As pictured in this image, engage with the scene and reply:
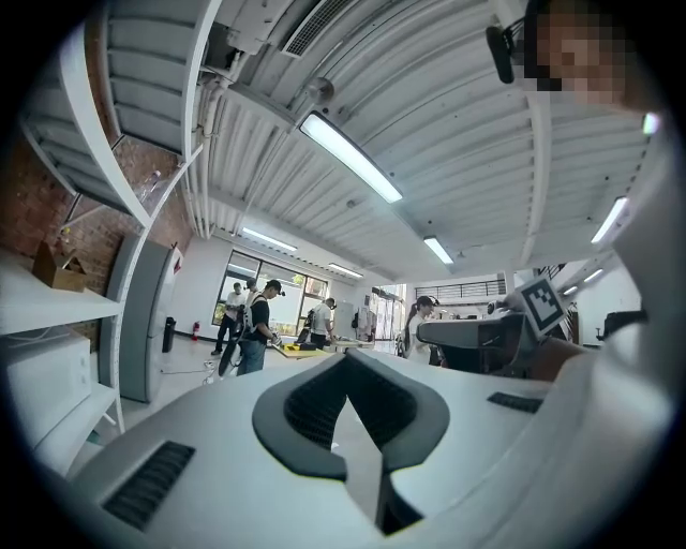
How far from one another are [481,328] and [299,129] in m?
1.509

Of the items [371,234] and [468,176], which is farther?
[371,234]

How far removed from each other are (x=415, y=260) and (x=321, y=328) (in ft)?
9.137

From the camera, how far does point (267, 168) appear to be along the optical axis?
1564 millimetres

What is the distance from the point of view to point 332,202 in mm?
2332

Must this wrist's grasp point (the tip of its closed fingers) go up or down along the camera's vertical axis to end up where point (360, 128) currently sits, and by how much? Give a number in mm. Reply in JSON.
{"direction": "up", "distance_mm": 1395}

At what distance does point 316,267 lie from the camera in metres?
5.476

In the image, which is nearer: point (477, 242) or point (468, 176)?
point (468, 176)

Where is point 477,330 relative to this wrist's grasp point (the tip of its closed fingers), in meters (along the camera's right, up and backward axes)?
(0.136, -0.011, -0.031)

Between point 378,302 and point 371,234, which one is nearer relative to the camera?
point 371,234

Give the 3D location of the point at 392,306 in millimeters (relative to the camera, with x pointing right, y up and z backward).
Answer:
(1780, -1271, -5753)

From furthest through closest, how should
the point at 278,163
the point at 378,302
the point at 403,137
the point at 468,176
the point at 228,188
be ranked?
the point at 378,302
the point at 228,188
the point at 278,163
the point at 468,176
the point at 403,137

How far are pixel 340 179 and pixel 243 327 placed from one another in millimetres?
2082

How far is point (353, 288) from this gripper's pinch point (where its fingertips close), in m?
5.943

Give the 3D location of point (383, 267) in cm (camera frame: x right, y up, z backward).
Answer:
(114.9, 12.5, -472.5)

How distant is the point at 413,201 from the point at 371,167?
41.13 inches

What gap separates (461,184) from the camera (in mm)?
1567

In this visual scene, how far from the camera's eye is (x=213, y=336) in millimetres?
3219

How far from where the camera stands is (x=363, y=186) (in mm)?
1667

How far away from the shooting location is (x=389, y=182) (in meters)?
1.393

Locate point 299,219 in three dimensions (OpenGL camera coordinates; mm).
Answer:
(-838, 982, -2887)

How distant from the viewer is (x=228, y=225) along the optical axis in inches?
132.94

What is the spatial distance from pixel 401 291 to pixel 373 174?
5.085m

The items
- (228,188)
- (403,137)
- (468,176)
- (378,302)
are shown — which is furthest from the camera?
(378,302)

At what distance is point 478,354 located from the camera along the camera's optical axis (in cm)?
14.4

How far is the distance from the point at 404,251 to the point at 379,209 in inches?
60.63

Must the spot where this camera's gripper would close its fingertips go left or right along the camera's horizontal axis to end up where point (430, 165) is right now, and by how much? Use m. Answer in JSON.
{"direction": "right", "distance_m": 0.926}
